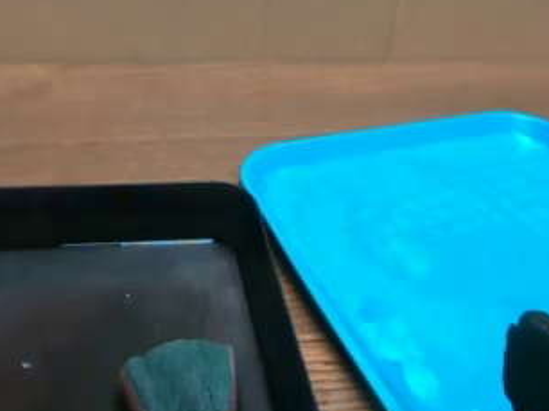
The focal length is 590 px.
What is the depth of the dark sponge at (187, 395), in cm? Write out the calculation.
True size: about 4.7 cm
Edge pixels: (126, 398), (236, 394)
Size in pixels = sqrt((236 - 126)^2 + (398 - 394)^2) = 110 px
Distance = focal length * true size / size in pixels = 590 * 4.7 / 110 = 25.2 cm
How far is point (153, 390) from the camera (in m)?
0.245
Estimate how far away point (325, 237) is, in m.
0.380
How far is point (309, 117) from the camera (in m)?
0.531
